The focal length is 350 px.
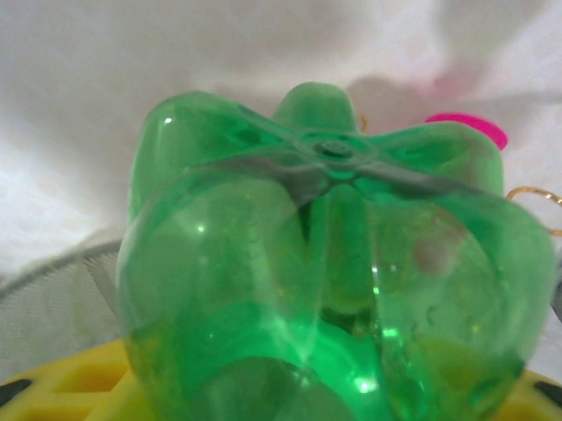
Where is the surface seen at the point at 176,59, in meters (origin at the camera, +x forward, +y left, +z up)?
(0.321, 0.097, 0.144)

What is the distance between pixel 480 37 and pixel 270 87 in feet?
0.657

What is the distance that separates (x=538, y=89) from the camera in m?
0.356

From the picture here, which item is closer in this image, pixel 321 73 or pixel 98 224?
pixel 321 73

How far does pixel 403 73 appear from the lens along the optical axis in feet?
1.108

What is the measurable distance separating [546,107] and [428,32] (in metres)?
0.173

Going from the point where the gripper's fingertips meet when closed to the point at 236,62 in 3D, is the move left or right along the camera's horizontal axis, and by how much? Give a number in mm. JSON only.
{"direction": "left", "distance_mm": 42}

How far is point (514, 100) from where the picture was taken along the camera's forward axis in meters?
0.364

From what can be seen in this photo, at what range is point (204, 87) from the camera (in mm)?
341

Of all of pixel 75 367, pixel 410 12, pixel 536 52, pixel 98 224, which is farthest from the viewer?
pixel 98 224

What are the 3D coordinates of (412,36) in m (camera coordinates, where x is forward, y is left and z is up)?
(0.313, -0.120, 0.162)

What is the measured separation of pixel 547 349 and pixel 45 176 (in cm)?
71.7

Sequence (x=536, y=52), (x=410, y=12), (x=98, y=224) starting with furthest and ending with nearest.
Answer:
(x=98, y=224), (x=536, y=52), (x=410, y=12)

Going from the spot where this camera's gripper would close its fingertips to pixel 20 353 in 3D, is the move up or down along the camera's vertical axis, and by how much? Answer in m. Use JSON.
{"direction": "down", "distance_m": 0.060}

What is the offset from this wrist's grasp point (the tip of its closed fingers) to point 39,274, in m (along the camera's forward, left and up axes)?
(0.140, 0.165, -0.006)

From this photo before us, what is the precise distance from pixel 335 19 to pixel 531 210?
0.395 meters

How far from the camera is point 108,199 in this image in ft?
1.461

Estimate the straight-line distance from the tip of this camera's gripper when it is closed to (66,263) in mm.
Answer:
212

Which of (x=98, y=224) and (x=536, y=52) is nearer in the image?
(x=536, y=52)

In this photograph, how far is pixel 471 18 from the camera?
304mm

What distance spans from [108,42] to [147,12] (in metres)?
0.048

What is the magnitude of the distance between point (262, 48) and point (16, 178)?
0.340 m

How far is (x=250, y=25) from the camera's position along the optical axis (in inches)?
11.90

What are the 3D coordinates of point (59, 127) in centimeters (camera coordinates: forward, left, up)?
(36.9, 23.9, 9.3)

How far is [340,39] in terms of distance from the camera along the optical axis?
313mm

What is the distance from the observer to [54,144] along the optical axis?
15.07 inches

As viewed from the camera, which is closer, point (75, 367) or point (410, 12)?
point (75, 367)
